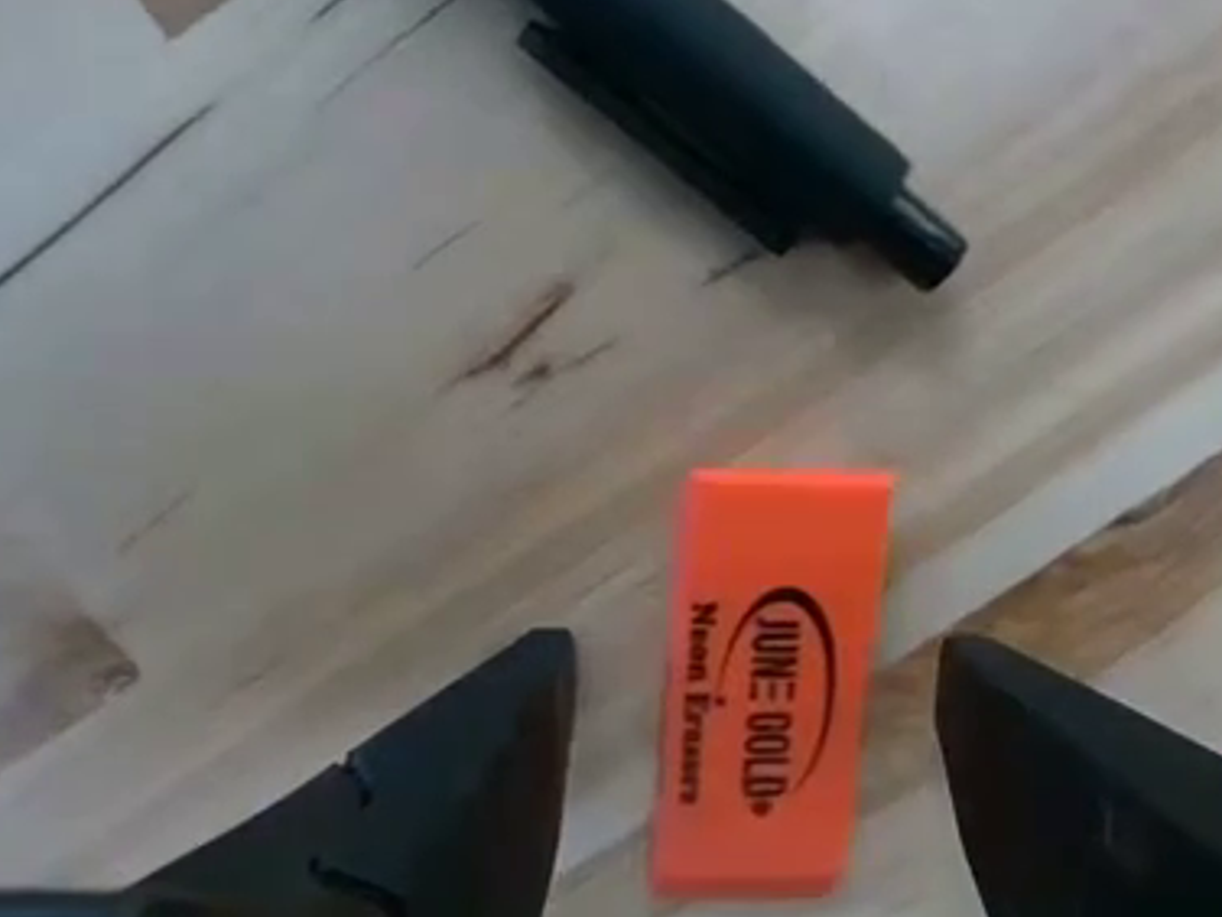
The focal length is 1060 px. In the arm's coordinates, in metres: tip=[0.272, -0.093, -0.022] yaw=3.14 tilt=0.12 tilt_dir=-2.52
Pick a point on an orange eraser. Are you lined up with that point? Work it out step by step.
Orange eraser: pixel (784, 528)
Where the gripper would land: (771, 688)
Error right in the image ≈ -0.001 m
Error up in the image ≈ 0.020 m
Image right, in the arm's axes = (cos(yaw), sin(yaw)) = (cos(3.14), sin(3.14)) = (-1.000, 0.002)
Image up, in the arm's axes = (-sin(yaw), cos(yaw)) = (-0.002, -1.000)
Move = error right × image right + error up × image up = -0.001 × (-1.000, 0.002) + 0.020 × (-0.002, -1.000) = (0.001, -0.020) m
New position = tip + move = (0.272, -0.093) + (0.001, -0.020) = (0.273, -0.113) m
Distance to move = √(0.001² + (-0.020)²) = 0.02002 m
Lined up (within 0.02 m)? 0.02002 ≥ 0.02, so no
